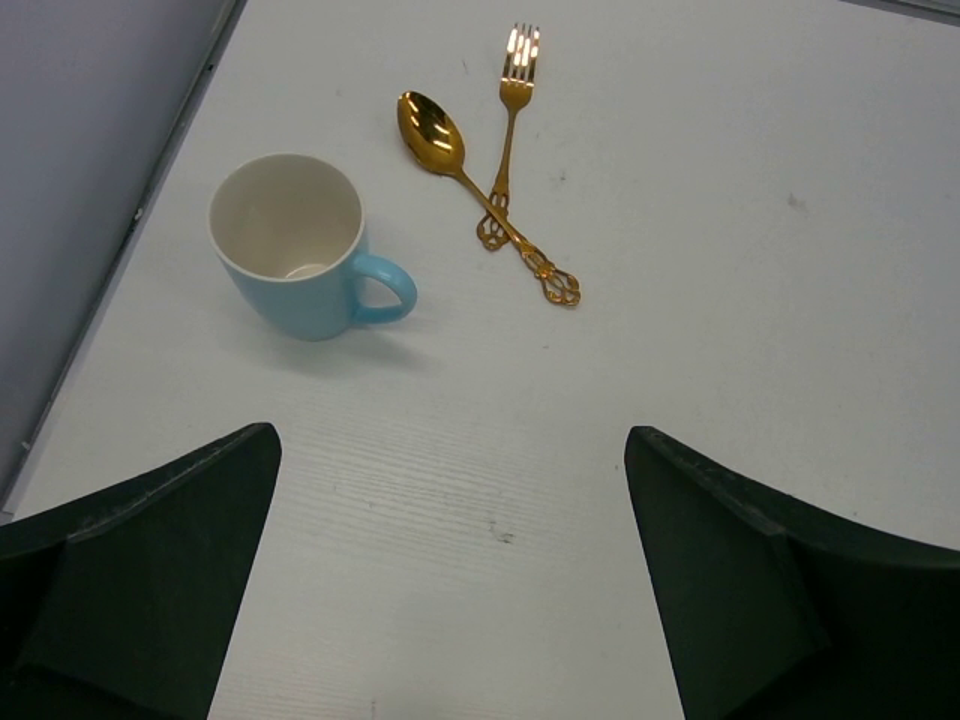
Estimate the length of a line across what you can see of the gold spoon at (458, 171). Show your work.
Real size ≈ 19.5 cm
Edge pixels: (401, 98), (563, 305)
Size in pixels = sqrt((563 - 401)^2 + (305 - 98)^2) = 263 px
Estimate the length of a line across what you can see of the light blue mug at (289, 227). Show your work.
Real size ≈ 11.0 cm
Edge pixels: (248, 162), (350, 324)
Size in pixels = sqrt((350 - 248)^2 + (324 - 162)^2) = 191 px
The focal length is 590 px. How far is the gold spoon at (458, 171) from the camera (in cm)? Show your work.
Distance from the camera = focal length * real size / size in pixels = 590 * 19.5 / 263 = 43.7 cm
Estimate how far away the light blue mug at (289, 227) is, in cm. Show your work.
Distance from the camera = focal length * real size / size in pixels = 590 * 11.0 / 191 = 34.0 cm
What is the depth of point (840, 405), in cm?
40.3
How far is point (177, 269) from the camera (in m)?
0.399
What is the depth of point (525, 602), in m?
0.344
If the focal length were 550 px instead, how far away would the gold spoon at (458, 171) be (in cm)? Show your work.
Distance from the camera = focal length * real size / size in pixels = 550 * 19.5 / 263 = 40.8 cm
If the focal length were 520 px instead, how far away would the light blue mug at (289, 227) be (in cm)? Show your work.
Distance from the camera = focal length * real size / size in pixels = 520 * 11.0 / 191 = 29.9 cm
